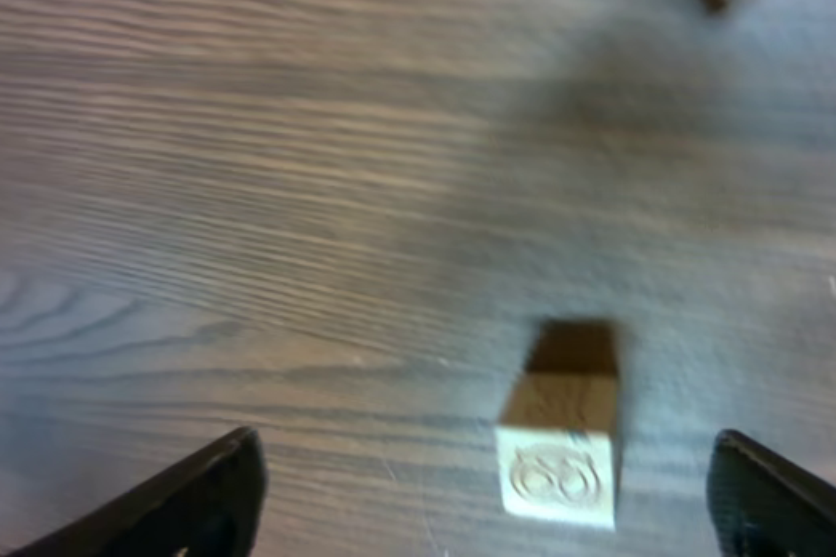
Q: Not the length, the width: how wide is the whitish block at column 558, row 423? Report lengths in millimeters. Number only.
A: 30
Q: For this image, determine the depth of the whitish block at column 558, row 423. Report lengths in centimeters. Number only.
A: 13.3
